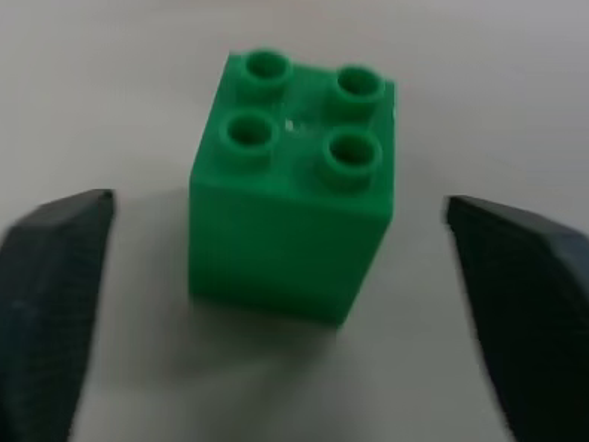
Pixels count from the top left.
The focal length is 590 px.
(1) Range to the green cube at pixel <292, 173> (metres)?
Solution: 0.095 metres or so.
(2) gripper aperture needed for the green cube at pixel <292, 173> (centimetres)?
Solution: 3.2 centimetres, roughly.
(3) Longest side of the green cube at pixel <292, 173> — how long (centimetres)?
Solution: Estimated 4.7 centimetres.
